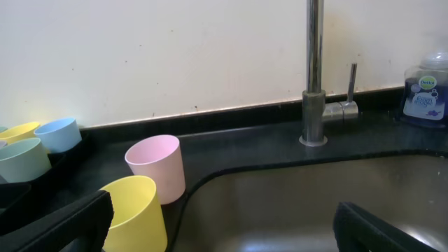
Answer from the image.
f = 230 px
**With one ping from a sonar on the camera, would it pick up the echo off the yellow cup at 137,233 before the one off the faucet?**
Yes.

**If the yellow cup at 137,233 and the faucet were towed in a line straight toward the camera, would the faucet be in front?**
No.

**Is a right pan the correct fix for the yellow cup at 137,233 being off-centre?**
No.

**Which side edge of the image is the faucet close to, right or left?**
Right.

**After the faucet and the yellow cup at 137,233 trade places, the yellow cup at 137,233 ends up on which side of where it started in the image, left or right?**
Right.

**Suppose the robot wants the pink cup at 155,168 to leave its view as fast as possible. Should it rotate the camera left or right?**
Right.

